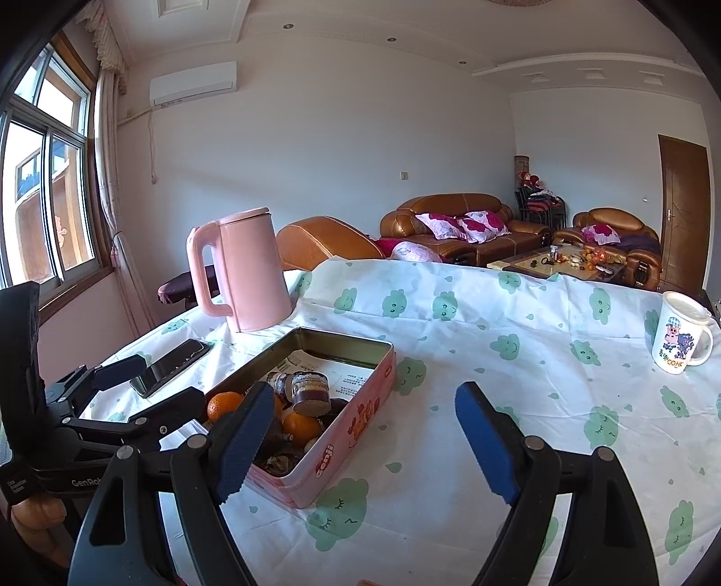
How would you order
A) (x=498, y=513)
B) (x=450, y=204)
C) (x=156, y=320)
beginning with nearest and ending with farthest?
(x=498, y=513) → (x=156, y=320) → (x=450, y=204)

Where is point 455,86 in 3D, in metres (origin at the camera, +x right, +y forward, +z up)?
(1.273, 2.734, 3.105)

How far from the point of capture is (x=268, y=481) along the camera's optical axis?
16.7 cm

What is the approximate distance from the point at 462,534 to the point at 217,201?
8.388ft

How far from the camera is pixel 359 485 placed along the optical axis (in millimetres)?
196

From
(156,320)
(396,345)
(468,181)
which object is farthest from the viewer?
(468,181)

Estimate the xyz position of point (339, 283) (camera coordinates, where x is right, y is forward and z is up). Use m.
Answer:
(-0.049, 0.549, 0.053)

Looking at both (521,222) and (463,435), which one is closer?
(463,435)

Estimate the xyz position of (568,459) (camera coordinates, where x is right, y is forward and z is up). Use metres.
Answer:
(0.067, 0.062, -0.049)

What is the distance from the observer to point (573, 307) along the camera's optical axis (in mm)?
358

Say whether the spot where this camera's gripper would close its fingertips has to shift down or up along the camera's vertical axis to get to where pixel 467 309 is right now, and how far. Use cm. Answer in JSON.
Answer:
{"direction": "up", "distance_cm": 3.9}

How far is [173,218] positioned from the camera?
1856 millimetres

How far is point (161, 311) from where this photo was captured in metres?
1.87

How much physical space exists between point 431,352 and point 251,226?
0.35 m

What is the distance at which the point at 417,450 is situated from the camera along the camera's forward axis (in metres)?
0.23

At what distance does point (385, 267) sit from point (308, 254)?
1.06 meters

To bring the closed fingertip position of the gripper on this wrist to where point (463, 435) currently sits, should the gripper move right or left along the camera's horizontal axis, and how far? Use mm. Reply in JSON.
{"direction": "right", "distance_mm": 92}

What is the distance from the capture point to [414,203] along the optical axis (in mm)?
2775

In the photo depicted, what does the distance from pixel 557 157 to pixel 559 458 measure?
15.752ft

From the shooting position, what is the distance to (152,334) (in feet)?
1.45

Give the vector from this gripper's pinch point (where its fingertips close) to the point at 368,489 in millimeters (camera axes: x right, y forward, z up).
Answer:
(3, 63, -110)

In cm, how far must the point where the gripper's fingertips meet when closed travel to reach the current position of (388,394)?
17.8

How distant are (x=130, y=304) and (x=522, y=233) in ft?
13.24

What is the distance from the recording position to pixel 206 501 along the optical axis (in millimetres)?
48

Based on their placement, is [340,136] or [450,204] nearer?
[340,136]

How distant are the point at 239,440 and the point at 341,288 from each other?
47.5cm

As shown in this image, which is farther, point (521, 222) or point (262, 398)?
point (521, 222)
